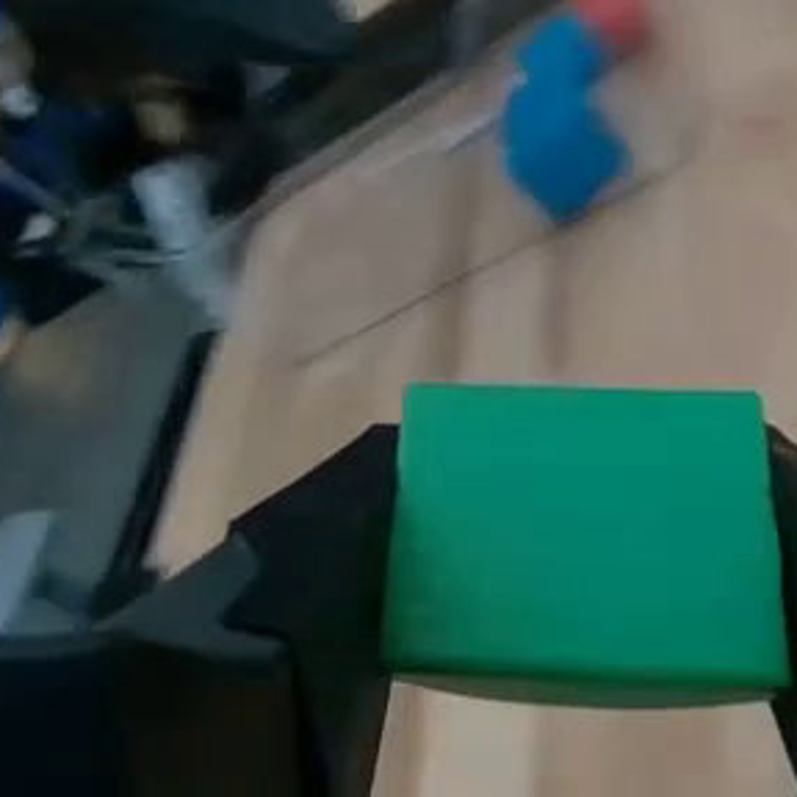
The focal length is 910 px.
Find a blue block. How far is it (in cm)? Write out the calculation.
Location: (565, 156)
Endpoints: (516, 184), (594, 105)
Span in pixels = sqrt((594 - 516)^2 + (184 - 105)^2) = 111 px
Real span ≈ 3.9 cm
Distance = focal length * real span / span in pixels = 910 * 3.9 / 111 = 32.0 cm
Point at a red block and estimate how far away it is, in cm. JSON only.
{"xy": [610, 6], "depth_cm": 35.9}
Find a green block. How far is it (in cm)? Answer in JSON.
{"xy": [585, 535], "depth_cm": 8.8}
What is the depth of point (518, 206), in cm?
37.3
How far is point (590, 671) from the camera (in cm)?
8.2
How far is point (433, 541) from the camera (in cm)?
8.8
